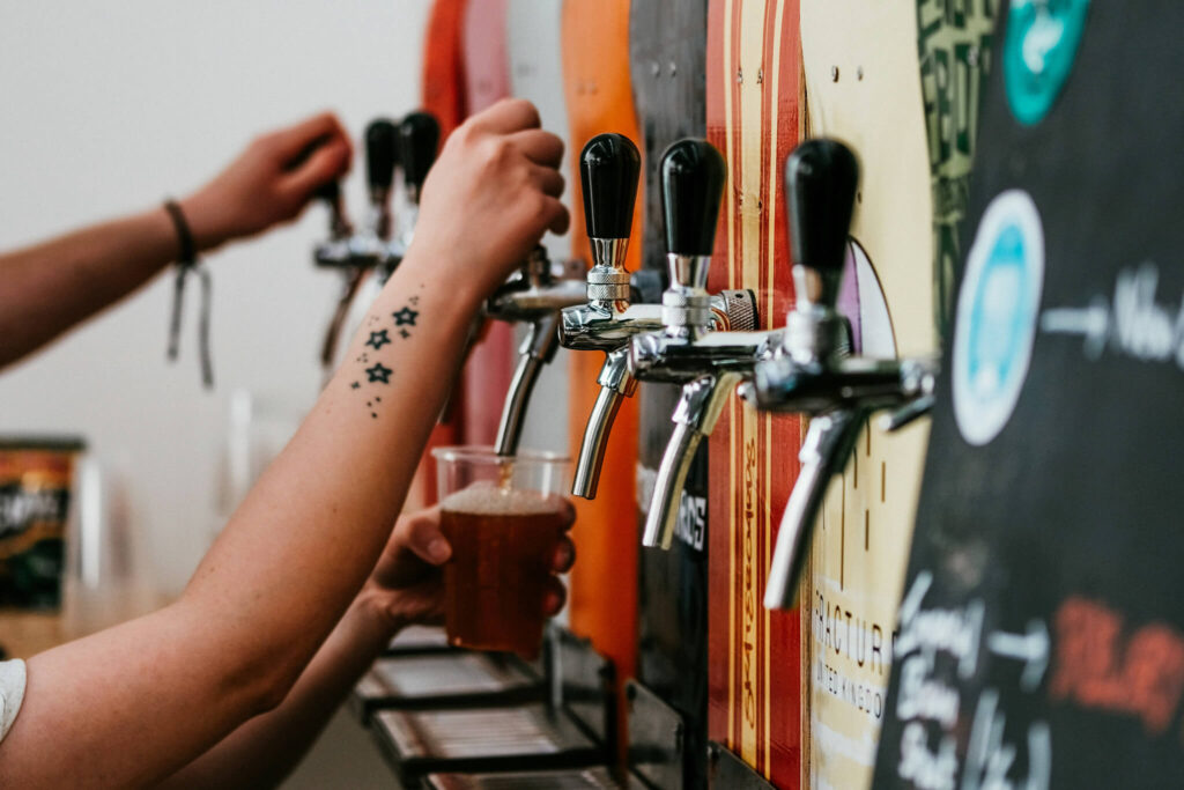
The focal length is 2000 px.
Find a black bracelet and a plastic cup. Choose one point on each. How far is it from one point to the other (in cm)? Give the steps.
Black bracelet: pixel (179, 292), depth: about 199.7 cm
Plastic cup: pixel (498, 544), depth: about 134.2 cm
Difference across the image: about 40.4 cm
Depth difference = 199.7 - 134.2 = 65.5 cm
Distance = sqrt(difference across the image^2 + depth difference^2) = sqrt(40.4^2 + 65.5^2) = 77.0 cm
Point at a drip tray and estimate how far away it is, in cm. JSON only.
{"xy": [482, 741], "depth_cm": 148.5}
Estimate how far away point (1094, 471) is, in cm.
86.6
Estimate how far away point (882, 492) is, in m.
1.043
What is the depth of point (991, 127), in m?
0.936
